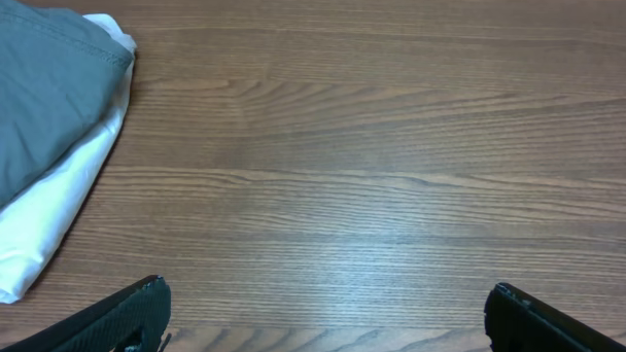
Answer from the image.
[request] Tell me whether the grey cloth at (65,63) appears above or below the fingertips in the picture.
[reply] above
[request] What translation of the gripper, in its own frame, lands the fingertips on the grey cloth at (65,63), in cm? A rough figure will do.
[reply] left 25 / up 3 / forward 26
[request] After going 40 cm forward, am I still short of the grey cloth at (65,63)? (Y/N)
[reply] N
